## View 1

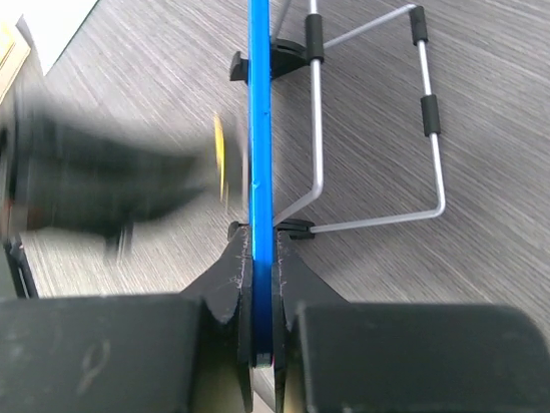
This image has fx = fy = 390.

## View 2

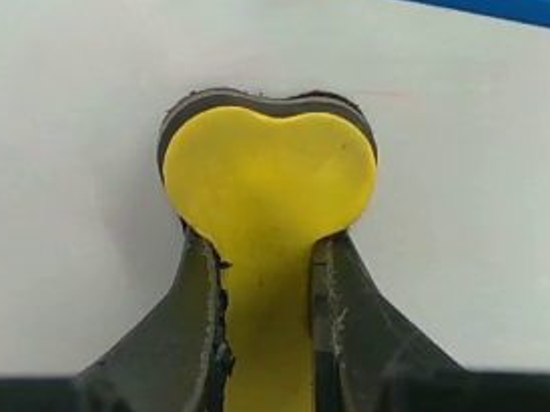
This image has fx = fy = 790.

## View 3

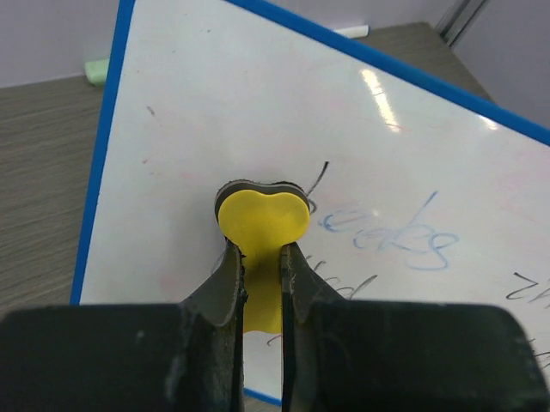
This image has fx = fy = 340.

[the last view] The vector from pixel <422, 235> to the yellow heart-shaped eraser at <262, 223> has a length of 8.3 centimeters.
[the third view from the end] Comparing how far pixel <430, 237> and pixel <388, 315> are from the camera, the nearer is pixel <388, 315>.
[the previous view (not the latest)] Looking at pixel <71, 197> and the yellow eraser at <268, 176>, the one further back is pixel <71, 197>.
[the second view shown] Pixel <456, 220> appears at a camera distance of 14.2 centimeters.
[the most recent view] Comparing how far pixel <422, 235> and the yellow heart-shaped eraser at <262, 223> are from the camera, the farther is pixel <422, 235>.
